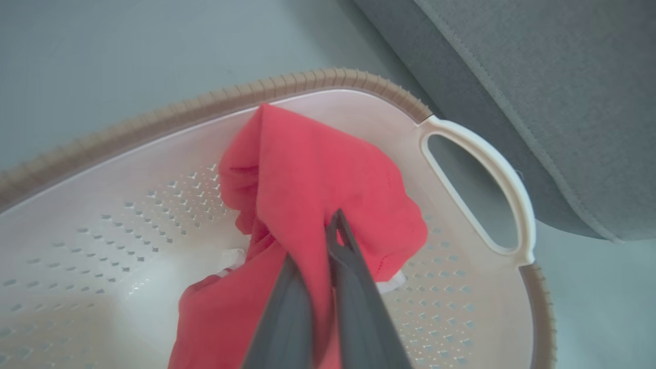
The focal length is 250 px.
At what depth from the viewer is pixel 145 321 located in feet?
0.643

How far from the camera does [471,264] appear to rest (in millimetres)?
186

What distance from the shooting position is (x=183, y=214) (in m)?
0.184

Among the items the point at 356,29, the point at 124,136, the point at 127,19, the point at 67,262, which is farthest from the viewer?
the point at 356,29

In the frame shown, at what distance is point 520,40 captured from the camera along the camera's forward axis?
0.722 feet

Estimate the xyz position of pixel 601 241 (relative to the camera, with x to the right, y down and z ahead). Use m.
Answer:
(0.512, 0.088, 0.442)

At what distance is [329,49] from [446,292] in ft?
1.152

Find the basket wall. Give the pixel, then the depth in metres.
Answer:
[102, 220], 0.128 metres

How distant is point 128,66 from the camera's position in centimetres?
25.9

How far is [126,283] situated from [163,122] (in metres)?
0.156

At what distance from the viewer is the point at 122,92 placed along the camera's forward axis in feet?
0.819

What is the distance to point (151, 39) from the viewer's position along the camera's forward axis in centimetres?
27.6

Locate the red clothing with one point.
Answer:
[308, 175]

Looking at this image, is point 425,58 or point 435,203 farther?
point 425,58

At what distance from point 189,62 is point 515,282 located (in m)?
0.378

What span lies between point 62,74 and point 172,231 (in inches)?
8.50

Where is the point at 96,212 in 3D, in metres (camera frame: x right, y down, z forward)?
(-0.117, 0.009, 0.121)

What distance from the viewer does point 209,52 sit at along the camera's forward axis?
0.297 meters

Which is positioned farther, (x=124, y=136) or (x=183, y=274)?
(x=183, y=274)
